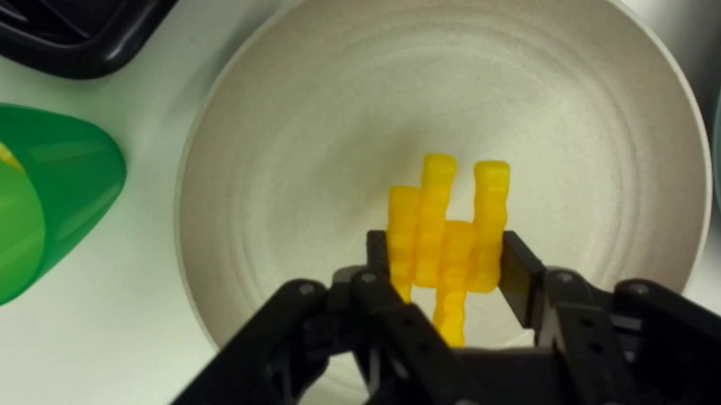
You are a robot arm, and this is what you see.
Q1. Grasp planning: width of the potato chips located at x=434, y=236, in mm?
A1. Approx. 11 millimeters.

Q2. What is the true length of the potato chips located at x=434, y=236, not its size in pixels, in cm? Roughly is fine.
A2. Approx. 5 centimeters.

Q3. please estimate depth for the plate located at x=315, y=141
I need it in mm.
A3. Approx. 209 millimeters.

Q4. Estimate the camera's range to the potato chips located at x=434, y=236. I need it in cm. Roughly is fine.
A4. Approx. 16 centimeters.

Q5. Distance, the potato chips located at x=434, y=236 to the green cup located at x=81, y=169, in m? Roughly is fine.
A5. Approx. 0.14 meters.

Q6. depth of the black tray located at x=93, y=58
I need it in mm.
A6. Approx. 176 millimeters.

